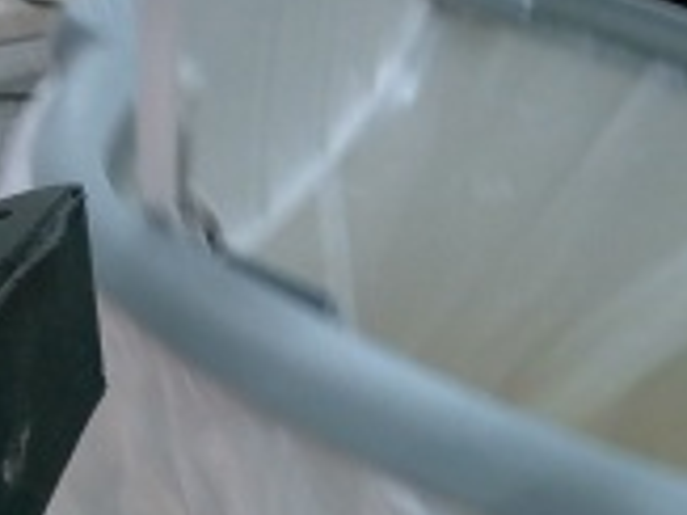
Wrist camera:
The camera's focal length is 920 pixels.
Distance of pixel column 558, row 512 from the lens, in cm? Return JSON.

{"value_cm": 12.1}

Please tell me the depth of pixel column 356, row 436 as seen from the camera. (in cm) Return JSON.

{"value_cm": 12.6}

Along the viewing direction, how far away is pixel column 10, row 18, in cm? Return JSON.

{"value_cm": 192.0}

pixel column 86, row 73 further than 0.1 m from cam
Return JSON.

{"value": true}

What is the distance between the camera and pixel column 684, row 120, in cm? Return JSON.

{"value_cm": 26.7}

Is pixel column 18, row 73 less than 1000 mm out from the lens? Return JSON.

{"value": false}

